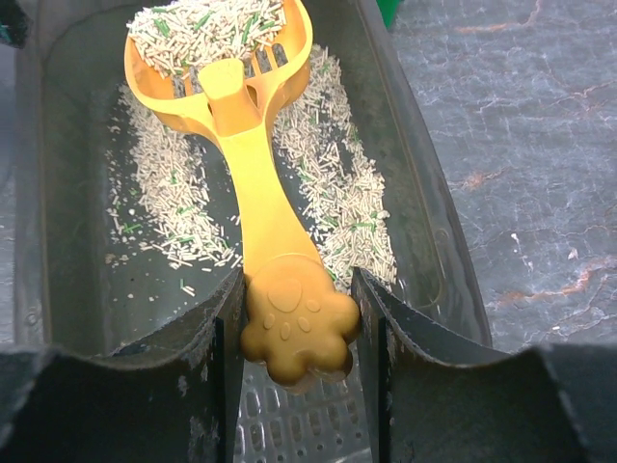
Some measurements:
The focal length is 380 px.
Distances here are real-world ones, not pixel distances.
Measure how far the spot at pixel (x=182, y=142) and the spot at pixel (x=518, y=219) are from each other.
286 millimetres

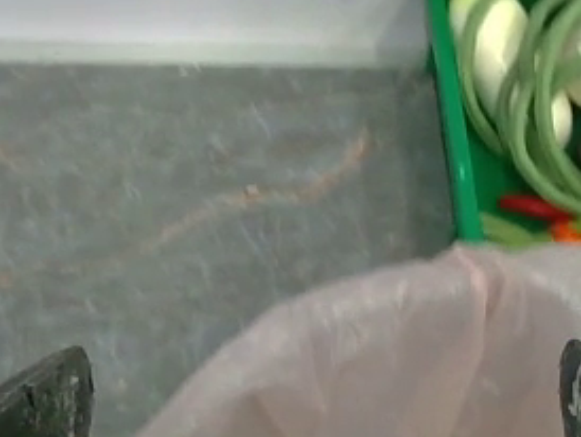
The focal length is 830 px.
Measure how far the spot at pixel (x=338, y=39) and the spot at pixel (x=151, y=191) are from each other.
191 millimetres

